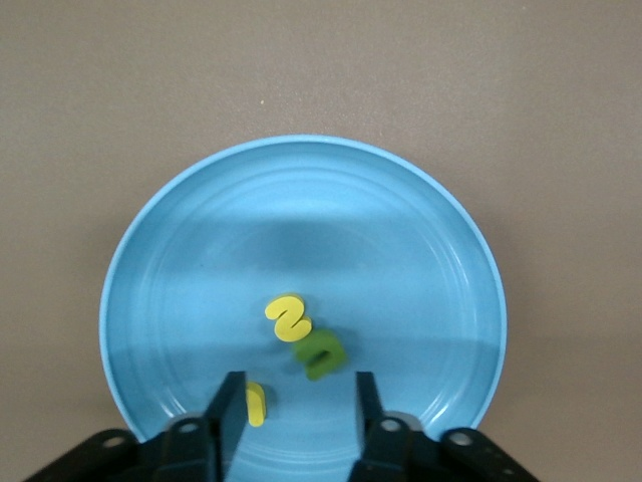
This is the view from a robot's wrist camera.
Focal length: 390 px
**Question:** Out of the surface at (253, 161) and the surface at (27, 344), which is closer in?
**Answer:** surface at (253, 161)

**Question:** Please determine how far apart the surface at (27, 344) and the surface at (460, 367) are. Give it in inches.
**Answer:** 9.2

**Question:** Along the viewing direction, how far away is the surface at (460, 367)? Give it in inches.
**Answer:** 8.0

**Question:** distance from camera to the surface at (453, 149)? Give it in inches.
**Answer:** 7.8

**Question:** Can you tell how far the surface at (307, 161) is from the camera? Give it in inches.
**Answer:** 7.3

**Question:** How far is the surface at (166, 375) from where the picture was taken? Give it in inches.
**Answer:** 8.0

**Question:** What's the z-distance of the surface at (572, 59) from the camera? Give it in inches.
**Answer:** 7.6

